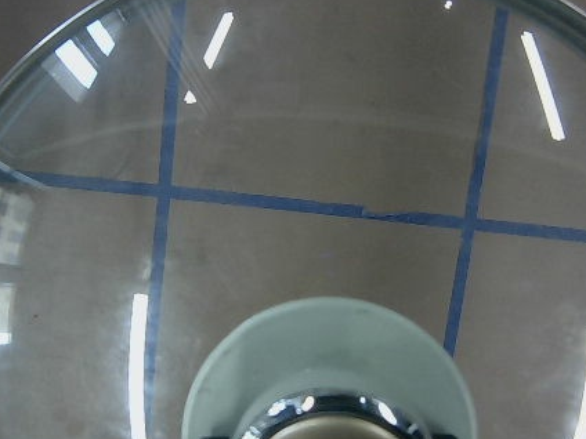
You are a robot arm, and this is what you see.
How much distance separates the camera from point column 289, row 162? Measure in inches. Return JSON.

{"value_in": 18.6}

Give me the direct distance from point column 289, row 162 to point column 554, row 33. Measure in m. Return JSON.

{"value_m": 0.299}

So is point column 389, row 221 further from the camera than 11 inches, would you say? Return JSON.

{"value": true}

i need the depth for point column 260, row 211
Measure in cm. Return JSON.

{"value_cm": 48.5}

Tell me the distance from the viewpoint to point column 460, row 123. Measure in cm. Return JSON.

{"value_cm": 43.0}

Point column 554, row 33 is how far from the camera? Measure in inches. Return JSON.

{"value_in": 7.2}

